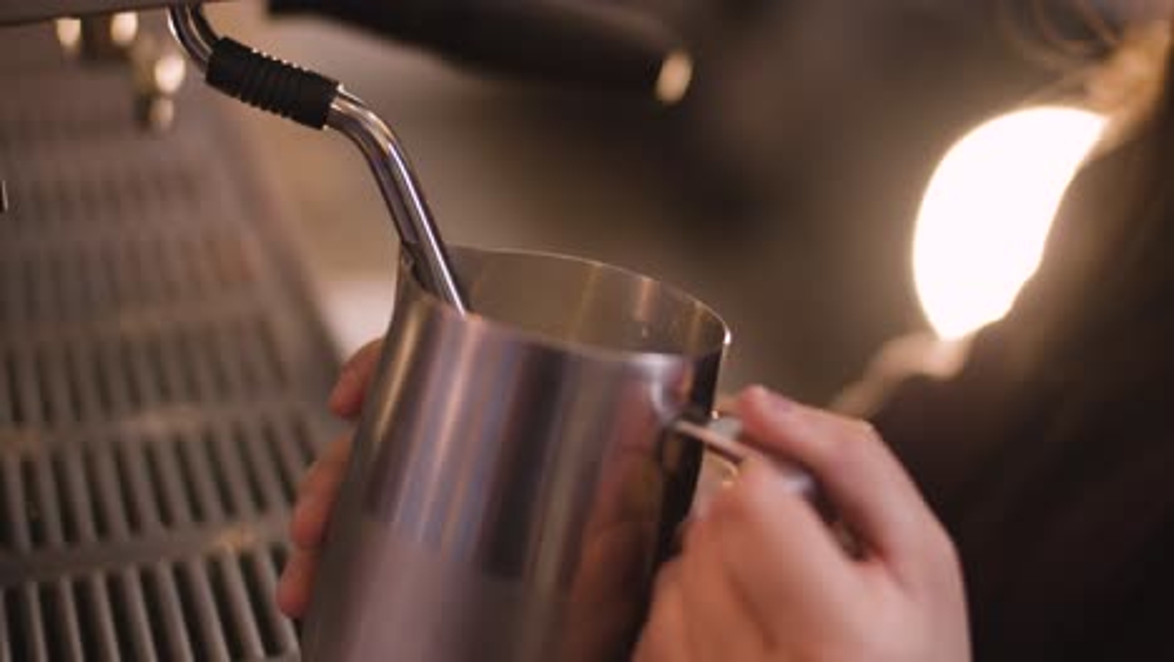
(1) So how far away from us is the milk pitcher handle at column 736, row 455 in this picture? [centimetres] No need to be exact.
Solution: That's 49 cm.
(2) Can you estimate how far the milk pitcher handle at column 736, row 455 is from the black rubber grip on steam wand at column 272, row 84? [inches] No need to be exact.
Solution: That's roughly 7 in.
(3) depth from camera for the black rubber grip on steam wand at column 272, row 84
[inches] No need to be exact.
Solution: Depth: 21 in.
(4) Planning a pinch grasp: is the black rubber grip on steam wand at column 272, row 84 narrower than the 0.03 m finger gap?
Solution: yes
